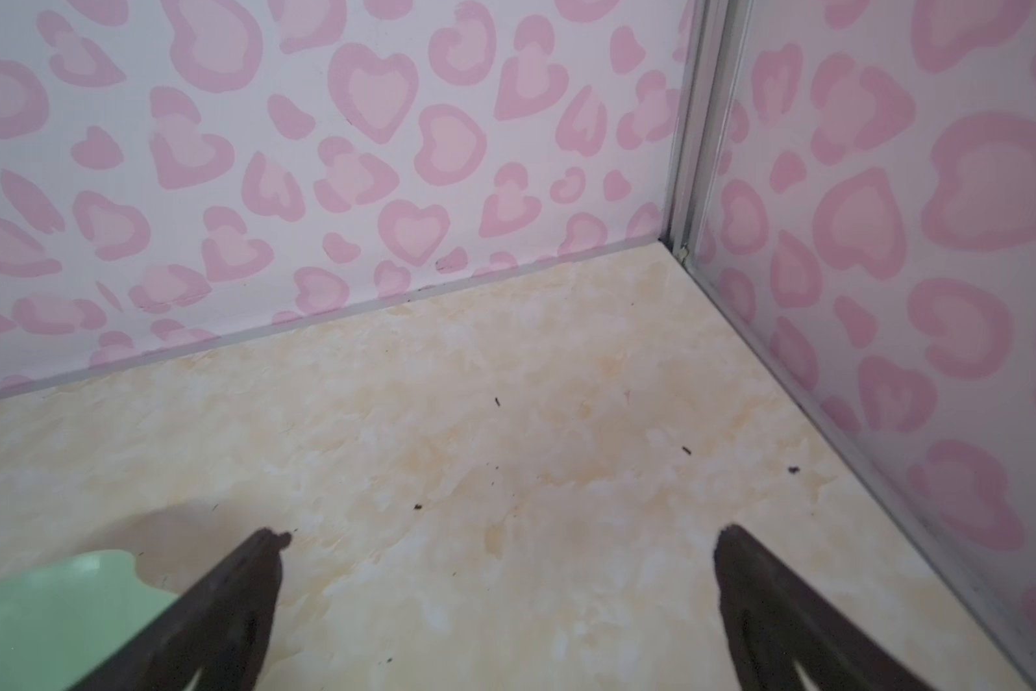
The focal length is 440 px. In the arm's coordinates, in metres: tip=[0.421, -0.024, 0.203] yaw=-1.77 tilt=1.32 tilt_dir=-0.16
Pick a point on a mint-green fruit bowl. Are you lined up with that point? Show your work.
Mint-green fruit bowl: pixel (38, 628)
Where the gripper would land if lowered vertically: below the picture
Offset right in the picture: about -0.270 m
Offset up in the picture: about 0.033 m
Picture right, in the arm's axes = (cos(yaw), sin(yaw)) = (cos(-1.77), sin(-1.77)) = (-0.198, -0.980)
Picture up, in the arm's axes = (-sin(yaw), cos(yaw)) = (0.980, -0.198)
Move = offset right * picture right + offset up * picture up = -0.270 * (-0.198, -0.980) + 0.033 * (0.980, -0.198) = (0.086, 0.258) m
New position = tip + move = (0.421, -0.024) + (0.086, 0.258) = (0.507, 0.234) m
Length of the move = sqrt(0.086^2 + 0.258^2) = 0.272 m
Lined up (within 0.02 m)? 0.272 >= 0.02, so no
